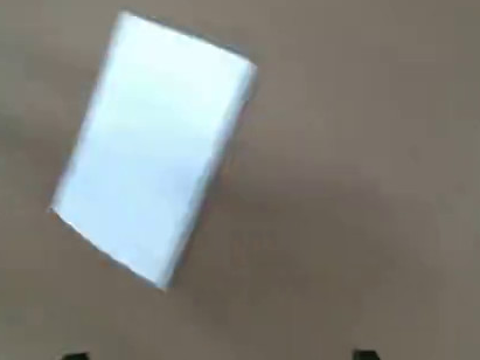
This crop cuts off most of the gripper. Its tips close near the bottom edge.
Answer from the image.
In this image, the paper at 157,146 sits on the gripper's left.
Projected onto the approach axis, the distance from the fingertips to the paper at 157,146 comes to 268 mm.
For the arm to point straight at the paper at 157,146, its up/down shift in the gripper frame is 69 mm up.
